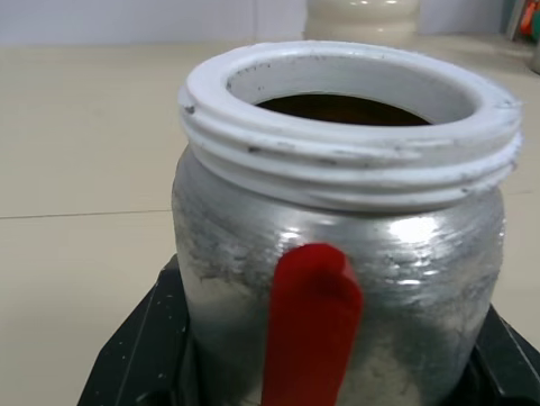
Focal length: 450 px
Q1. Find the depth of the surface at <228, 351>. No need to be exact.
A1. It's about 0.06 m away.

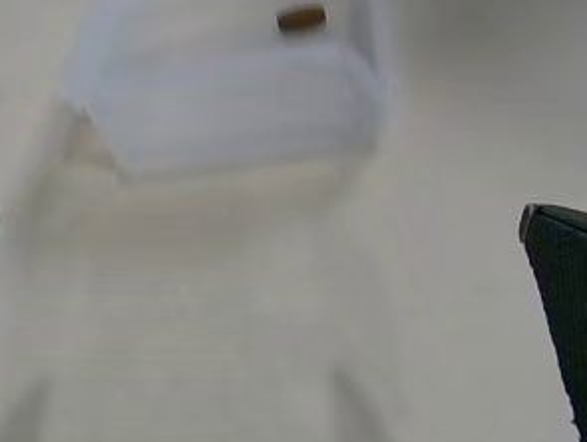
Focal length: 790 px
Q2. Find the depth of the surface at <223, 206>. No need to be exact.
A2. It's about 0.26 m away.

